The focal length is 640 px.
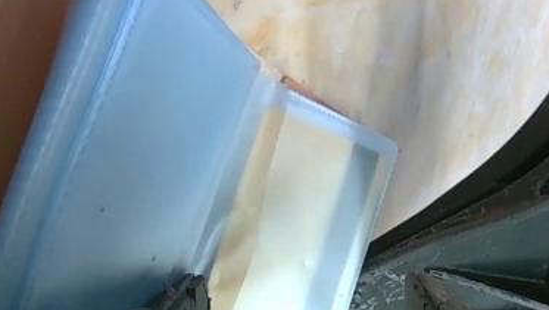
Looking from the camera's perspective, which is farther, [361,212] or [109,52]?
[361,212]

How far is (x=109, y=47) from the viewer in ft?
0.343

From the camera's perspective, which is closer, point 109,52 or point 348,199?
point 109,52

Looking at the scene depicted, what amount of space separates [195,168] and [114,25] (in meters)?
0.041

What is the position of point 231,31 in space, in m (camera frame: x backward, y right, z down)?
(-0.138, -0.009, -0.026)

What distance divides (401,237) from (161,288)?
89mm

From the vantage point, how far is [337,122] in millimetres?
179

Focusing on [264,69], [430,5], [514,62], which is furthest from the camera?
[514,62]

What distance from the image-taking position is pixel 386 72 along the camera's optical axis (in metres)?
0.219

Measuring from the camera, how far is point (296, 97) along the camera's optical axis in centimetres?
16.6

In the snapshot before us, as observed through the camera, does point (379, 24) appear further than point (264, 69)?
Yes

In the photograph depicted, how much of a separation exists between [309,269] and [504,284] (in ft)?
0.205

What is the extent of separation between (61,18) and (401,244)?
12.6cm

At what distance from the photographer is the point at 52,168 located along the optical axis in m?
0.101

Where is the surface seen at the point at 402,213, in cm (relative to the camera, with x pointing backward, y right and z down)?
(-26.2, 5.3, 2.5)

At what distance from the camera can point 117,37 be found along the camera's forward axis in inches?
4.13

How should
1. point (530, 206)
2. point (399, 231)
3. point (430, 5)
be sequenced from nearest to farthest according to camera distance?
point (530, 206) < point (399, 231) < point (430, 5)

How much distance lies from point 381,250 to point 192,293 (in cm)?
8.4

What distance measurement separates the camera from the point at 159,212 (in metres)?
0.128

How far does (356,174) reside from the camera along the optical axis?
0.616 ft

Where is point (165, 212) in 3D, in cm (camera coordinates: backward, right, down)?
(-13.1, -2.2, 1.2)

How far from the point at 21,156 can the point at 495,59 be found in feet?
0.894

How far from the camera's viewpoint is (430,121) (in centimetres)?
26.6
